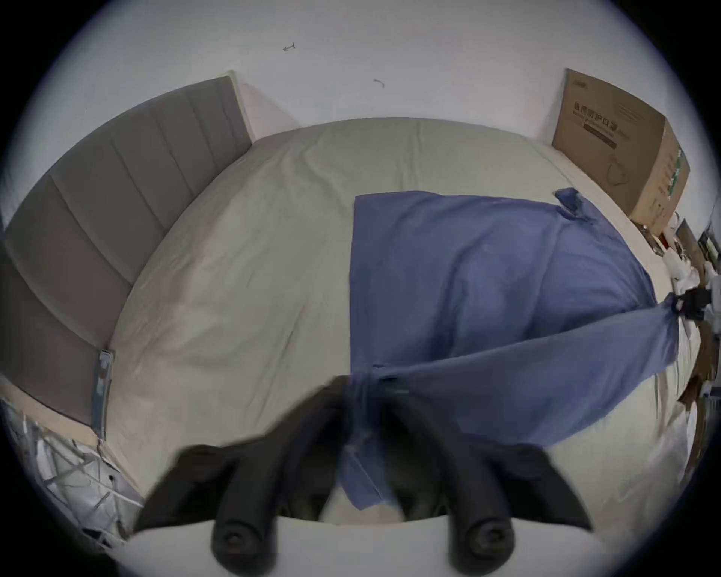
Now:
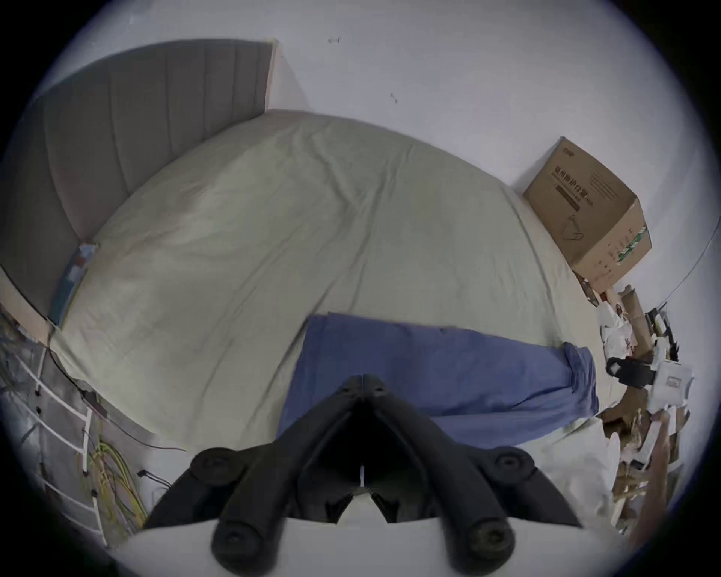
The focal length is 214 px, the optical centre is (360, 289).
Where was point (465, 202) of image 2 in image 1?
[504, 175]
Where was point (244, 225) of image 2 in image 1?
[239, 307]
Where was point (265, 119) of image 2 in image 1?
[253, 152]
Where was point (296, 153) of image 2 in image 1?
[288, 181]
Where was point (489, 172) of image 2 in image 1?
[509, 130]
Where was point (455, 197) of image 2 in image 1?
[491, 173]
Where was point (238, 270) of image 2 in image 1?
[243, 377]
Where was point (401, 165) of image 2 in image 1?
[415, 153]
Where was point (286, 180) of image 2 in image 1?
[280, 224]
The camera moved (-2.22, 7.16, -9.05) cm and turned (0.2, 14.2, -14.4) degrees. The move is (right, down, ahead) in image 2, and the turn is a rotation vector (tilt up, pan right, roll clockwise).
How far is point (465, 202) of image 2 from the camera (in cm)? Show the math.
Same point in image 1: (504, 175)
Lens distortion: too large to triangulate
Depth ≈ 52.6 cm
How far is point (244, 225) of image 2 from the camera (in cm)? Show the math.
Same point in image 1: (239, 307)
Lens distortion: too large to triangulate
Depth ≈ 27.1 cm
